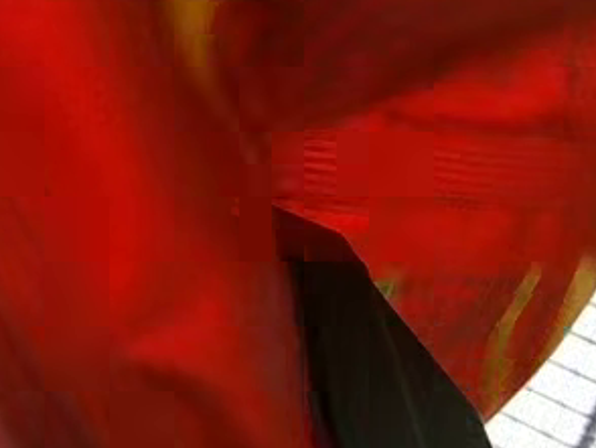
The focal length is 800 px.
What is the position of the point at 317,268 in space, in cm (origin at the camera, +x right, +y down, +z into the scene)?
(0.2, 0.4, 7.8)

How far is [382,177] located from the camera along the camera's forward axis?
11.0 cm

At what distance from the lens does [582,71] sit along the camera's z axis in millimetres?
120

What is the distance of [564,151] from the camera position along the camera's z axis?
0.124m

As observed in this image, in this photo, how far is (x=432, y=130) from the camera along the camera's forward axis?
11.0cm

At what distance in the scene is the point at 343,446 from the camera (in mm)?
65

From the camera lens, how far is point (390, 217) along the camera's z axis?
0.112m

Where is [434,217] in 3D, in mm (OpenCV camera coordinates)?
(19, -1, 115)

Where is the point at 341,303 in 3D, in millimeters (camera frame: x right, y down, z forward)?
(4, 7, 76)

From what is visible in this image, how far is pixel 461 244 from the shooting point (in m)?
0.119

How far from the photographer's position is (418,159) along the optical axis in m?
0.111

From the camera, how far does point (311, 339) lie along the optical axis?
72mm

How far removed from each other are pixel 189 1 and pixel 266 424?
0.121 feet
